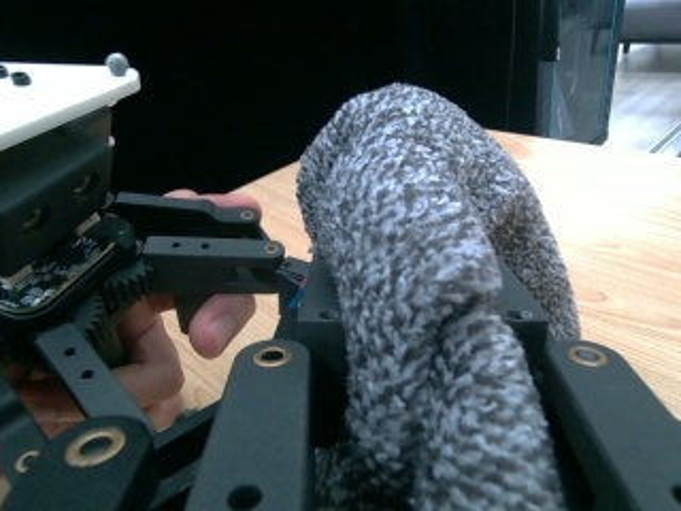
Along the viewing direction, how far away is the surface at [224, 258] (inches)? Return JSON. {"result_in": 6.4}
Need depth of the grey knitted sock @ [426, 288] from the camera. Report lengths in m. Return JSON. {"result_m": 0.066}
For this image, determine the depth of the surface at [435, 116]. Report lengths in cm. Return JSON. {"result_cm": 9.0}
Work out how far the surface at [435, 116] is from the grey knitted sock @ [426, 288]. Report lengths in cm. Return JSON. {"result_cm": 4.1}
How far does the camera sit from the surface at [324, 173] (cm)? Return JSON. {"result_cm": 9.9}
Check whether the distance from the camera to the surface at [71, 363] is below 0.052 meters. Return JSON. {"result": false}
